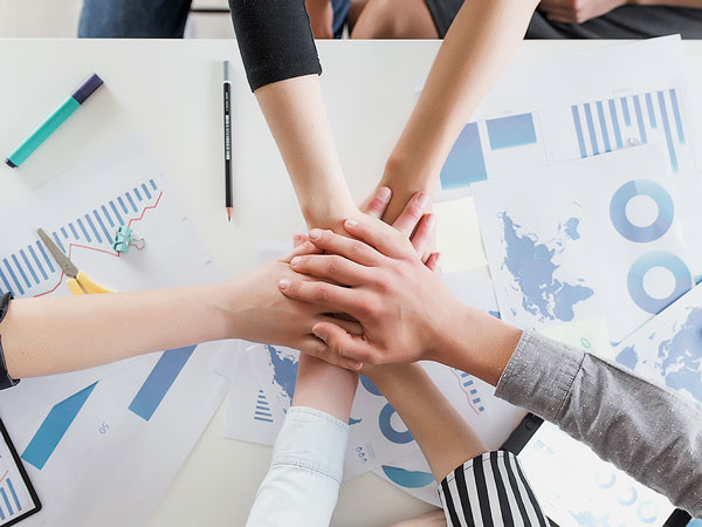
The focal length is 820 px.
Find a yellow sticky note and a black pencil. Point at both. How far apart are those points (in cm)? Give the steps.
Yellow sticky note: pixel (459, 235), depth ~ 89.7 cm
Black pencil: pixel (227, 142), depth ~ 88.0 cm
Gap across the image ~ 26.9 cm
Depth gap = 89.7 - 88.0 = 1.7 cm
Total distance = sqrt(gap across the image**2 + depth gap**2) = sqrt(26.9**2 + 1.7**2) = 27.0 cm
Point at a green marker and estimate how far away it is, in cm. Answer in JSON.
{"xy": [54, 121], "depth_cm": 87.1}
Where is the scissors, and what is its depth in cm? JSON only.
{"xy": [71, 271], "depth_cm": 85.9}
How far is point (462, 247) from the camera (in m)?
0.90
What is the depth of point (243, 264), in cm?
88.3
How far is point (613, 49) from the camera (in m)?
0.91
